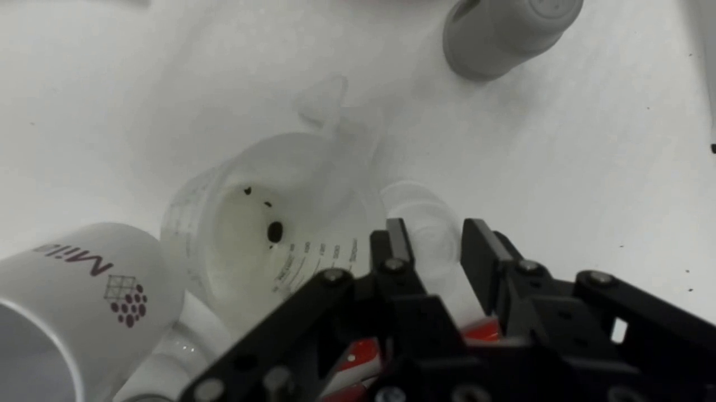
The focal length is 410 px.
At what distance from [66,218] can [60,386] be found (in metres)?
0.091

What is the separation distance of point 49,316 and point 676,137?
1.040 ft

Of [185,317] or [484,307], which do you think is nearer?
[484,307]

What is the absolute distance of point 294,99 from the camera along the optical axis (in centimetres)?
22.8

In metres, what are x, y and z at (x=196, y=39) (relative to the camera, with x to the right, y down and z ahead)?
(-0.087, -0.087, 0.221)

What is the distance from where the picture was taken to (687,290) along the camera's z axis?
25.0cm

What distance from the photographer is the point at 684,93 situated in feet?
0.755

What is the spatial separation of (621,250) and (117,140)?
0.299 meters

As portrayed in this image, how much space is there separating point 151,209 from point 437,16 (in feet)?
0.635

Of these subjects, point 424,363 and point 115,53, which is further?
point 115,53

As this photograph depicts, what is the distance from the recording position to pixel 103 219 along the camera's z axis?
0.238 metres

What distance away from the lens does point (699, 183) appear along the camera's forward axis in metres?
0.239

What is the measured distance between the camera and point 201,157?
23.2 cm

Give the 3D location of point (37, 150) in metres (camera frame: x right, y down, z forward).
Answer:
(-0.180, -0.029, 0.231)

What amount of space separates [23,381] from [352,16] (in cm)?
24.8

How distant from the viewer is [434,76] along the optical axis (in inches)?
8.94

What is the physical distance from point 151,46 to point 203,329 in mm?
166

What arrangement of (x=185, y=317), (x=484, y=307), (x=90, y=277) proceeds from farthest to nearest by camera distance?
(x=185, y=317) → (x=90, y=277) → (x=484, y=307)

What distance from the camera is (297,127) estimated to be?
0.756 feet

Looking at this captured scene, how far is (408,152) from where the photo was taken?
23.4cm

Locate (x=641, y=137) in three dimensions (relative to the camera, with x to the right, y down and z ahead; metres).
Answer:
(0.162, -0.037, 0.234)

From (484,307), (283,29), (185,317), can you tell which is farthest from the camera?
(185,317)
